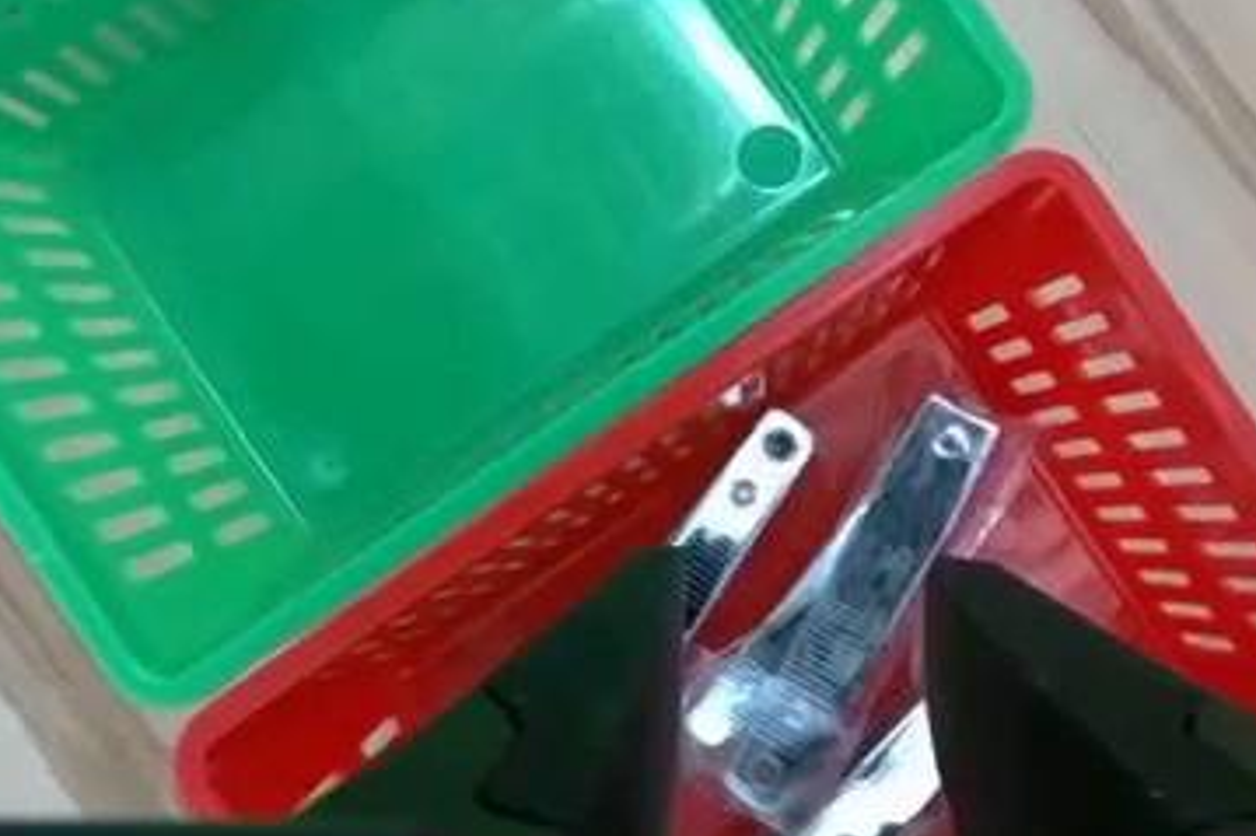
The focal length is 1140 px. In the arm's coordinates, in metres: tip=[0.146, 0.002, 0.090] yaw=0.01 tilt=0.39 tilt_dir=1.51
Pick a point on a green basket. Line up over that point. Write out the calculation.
Green basket: pixel (313, 131)
Where the gripper would land: (742, 519)
Gap right in the picture ≈ -0.079 m
Gap up in the picture ≈ 0.071 m
Picture right, in the arm's axes = (cos(yaw), sin(yaw)) = (cos(0.01), sin(0.01)) = (1.000, 0.010)
Picture up, in the arm's axes = (-sin(yaw), cos(yaw)) = (-0.010, 1.000)
Move = gap right · picture right + gap up · picture up = -0.079 · (1.000, 0.010) + 0.071 · (-0.010, 1.000) = (-0.080, 0.070) m
New position = tip + move = (0.146, 0.002) + (-0.080, 0.070) = (0.066, 0.072) m
Distance to move = √((-0.080)² + 0.070²) = 0.106 m
Lined up before the move (within 0.02 m)? 0.106 ≥ 0.02, so no
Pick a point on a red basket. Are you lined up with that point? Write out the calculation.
Red basket: pixel (1002, 302)
Where the gripper would land: (742, 519)
Gap right in the picture ≈ 0.042 m
Gap up in the picture ≈ 0.038 m
Picture right, in the arm's axes = (cos(yaw), sin(yaw)) = (cos(0.01), sin(0.01)) = (1.000, 0.010)
Picture up, in the arm's axes = (-sin(yaw), cos(yaw)) = (-0.010, 1.000)
Move = gap right · picture right + gap up · picture up = 0.042 · (1.000, 0.010) + 0.038 · (-0.010, 1.000) = (0.042, 0.038) m
New position = tip + move = (0.146, 0.002) + (0.042, 0.038) = (0.188, 0.040) m
Distance to move = √(0.042² + 0.038²) = 0.057 m
Lined up (within 0.02 m)? 0.057 ≥ 0.02, so no
